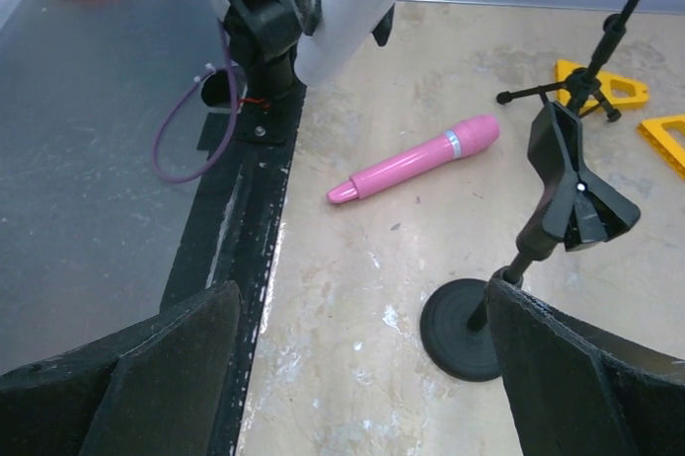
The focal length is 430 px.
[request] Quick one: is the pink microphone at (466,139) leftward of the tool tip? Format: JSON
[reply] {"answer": false}
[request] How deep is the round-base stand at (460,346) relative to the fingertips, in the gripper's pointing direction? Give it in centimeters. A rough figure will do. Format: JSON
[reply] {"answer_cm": 14}
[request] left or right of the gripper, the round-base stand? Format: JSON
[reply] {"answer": "right"}
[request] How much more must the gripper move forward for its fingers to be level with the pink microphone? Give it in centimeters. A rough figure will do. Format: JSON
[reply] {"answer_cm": 37}
